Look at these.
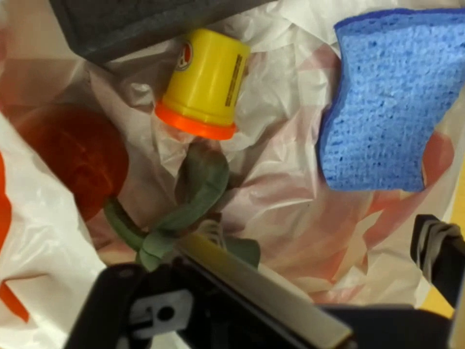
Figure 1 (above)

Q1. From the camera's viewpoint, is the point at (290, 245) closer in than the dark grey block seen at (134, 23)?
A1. no

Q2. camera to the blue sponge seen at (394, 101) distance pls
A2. 21.0 centimetres

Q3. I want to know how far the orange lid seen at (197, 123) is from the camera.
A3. 20.7 centimetres

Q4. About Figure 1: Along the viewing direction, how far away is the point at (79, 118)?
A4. 22.7 centimetres

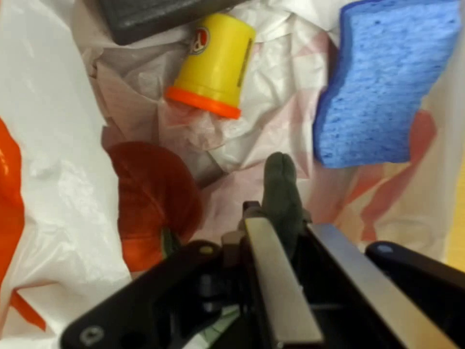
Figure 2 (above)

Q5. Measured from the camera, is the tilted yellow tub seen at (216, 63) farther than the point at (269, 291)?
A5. yes

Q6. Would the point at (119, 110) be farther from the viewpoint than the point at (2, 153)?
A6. yes

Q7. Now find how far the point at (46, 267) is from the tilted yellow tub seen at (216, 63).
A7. 15.3 centimetres

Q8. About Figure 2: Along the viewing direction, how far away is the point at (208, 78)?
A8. 21.8 centimetres

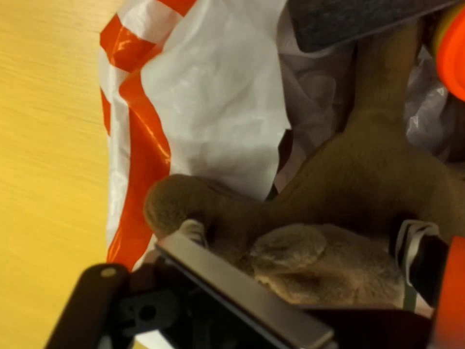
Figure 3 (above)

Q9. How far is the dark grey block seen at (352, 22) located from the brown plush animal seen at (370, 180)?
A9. 7.2 centimetres

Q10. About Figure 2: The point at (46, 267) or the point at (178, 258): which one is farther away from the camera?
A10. the point at (46, 267)

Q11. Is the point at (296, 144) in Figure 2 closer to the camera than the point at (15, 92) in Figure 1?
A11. no

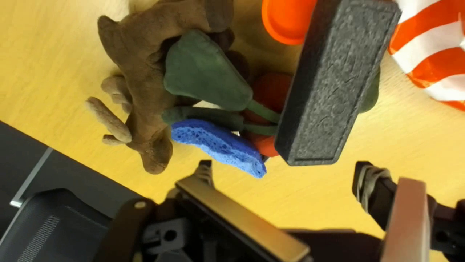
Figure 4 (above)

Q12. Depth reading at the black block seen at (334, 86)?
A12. 16.4 centimetres

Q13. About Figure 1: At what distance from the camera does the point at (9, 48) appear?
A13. 20.9 centimetres

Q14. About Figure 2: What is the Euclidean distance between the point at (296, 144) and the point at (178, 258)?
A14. 17.7 centimetres

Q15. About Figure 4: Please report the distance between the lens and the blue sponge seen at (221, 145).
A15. 22.6 centimetres

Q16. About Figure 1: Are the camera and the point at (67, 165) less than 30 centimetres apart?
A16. yes

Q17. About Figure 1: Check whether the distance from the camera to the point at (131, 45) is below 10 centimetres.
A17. no

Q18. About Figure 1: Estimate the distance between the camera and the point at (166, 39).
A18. 19.8 centimetres

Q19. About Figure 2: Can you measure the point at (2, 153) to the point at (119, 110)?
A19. 8.9 centimetres

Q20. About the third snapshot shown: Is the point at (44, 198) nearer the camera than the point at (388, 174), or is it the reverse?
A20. the point at (388, 174)

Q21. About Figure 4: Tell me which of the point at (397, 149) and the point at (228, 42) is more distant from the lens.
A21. the point at (397, 149)

